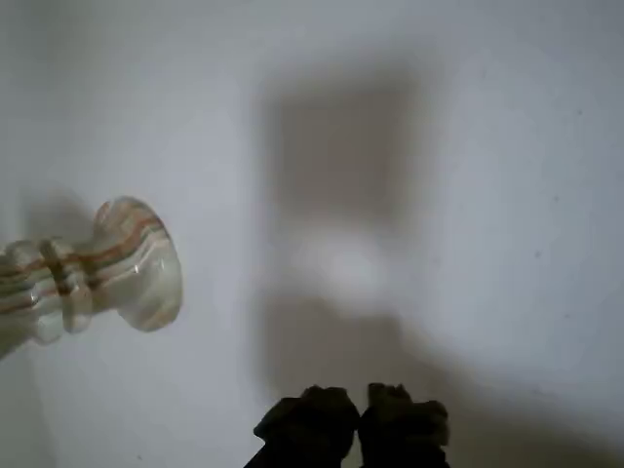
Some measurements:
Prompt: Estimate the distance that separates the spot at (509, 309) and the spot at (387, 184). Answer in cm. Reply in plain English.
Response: A straight line from the spot at (509, 309) to the spot at (387, 184) would be 3.9 cm long.

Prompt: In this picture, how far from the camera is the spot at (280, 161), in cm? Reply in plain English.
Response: In camera coordinates, the spot at (280, 161) has a depth of 10.1 cm.

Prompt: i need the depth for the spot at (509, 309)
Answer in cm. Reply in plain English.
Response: In camera coordinates, the spot at (509, 309) has a depth of 7.5 cm.

